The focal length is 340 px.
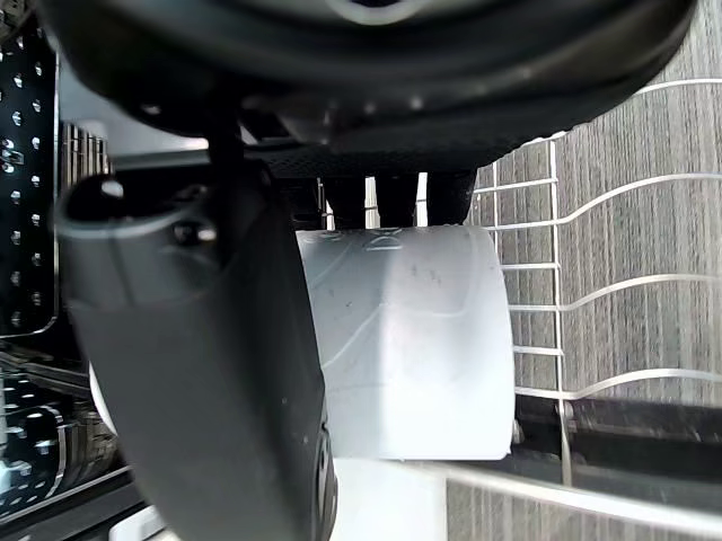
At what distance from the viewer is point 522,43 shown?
0.04 m

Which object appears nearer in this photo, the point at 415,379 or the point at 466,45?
the point at 466,45

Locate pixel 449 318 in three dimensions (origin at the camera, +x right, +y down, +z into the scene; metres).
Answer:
(0.022, 0.012, 0.089)

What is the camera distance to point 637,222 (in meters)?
0.51

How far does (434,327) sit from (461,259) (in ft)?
0.07

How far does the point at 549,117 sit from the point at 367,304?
5.8 centimetres

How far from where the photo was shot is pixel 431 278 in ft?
0.31

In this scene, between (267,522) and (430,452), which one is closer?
(267,522)

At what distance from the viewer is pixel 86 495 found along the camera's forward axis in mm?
159

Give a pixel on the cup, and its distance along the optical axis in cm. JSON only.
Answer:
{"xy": [412, 338], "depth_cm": 8.7}

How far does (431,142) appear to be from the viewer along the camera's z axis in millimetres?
60

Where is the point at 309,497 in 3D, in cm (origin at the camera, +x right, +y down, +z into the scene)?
(-1.2, 4.5, 6.8)

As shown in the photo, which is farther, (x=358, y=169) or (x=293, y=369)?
(x=358, y=169)

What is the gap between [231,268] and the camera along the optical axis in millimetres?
47

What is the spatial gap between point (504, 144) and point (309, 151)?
0.04 meters

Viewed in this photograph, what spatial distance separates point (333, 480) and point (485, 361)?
51 millimetres

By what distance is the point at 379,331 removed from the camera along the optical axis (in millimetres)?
87

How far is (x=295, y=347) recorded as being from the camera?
63 millimetres
